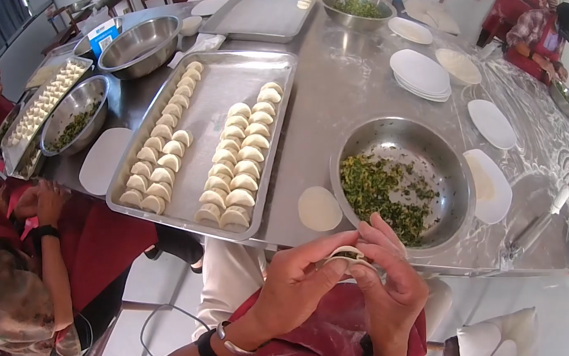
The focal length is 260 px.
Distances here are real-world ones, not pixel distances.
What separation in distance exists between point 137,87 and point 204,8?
1.366 feet

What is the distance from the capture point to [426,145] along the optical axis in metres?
0.48

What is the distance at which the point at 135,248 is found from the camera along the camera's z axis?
616mm

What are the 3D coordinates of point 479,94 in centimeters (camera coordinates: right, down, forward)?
(66.6, -30.1, 65.6)

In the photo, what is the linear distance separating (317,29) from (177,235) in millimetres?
913

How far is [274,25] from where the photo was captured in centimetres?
79.2

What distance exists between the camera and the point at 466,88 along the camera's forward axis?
2.197ft

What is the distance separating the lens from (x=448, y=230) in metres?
0.38

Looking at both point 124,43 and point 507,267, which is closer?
point 507,267

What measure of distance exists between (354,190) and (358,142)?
0.10 m

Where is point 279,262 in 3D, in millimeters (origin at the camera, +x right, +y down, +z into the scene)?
(-6, 82, 239)

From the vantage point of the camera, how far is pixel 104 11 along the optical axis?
3.061 feet

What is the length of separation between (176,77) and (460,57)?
93.8 cm

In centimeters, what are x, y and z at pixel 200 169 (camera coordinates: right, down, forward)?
(-17.7, -1.9, 51.7)

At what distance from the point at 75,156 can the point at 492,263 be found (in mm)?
1090

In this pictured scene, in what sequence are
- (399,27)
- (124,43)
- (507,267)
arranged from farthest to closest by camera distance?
(399,27)
(124,43)
(507,267)

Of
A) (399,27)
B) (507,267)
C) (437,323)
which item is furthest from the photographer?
(399,27)

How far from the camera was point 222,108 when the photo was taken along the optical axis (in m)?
0.59

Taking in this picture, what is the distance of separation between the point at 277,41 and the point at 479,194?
28.54 inches

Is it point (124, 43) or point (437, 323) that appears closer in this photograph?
point (437, 323)

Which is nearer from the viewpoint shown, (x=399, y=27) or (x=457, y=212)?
(x=457, y=212)

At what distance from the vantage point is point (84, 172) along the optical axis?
51.4 cm

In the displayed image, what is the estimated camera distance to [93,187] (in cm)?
51.0
